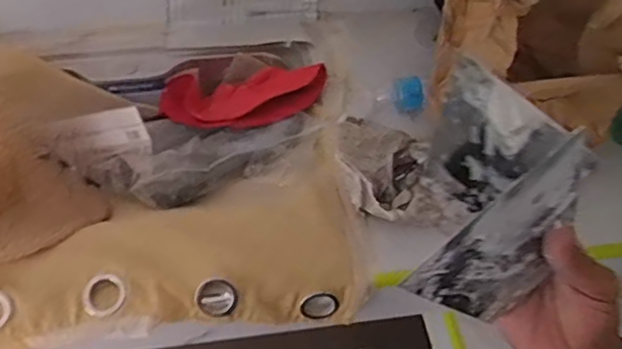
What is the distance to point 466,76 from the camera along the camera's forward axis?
379 millimetres

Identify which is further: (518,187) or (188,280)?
(188,280)

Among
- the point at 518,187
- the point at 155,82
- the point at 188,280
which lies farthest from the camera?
the point at 155,82

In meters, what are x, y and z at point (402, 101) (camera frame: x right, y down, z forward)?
(0.161, -0.128, 1.069)

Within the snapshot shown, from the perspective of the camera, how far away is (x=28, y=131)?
112.8cm

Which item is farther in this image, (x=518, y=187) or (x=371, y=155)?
(x=371, y=155)

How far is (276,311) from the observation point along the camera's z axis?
0.832 m

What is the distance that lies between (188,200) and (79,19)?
47.5 centimetres

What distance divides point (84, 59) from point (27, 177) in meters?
0.341

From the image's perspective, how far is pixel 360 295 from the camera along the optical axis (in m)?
0.844

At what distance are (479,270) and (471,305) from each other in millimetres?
30

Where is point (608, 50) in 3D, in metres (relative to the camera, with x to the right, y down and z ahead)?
(0.434, -0.180, 0.888)

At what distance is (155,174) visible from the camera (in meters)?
0.957

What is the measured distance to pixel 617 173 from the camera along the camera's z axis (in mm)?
986

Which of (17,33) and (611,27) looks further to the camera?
(17,33)

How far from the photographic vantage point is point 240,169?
3.286 ft

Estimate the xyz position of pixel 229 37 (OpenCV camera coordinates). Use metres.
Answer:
(-0.168, -0.284, 1.257)

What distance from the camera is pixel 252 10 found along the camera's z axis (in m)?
1.229

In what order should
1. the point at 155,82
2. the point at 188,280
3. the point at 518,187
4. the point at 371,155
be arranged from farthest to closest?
the point at 155,82, the point at 371,155, the point at 188,280, the point at 518,187

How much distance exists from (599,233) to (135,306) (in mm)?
741

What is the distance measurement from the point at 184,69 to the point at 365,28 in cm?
37.6

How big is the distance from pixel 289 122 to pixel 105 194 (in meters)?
0.355

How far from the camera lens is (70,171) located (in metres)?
1.071
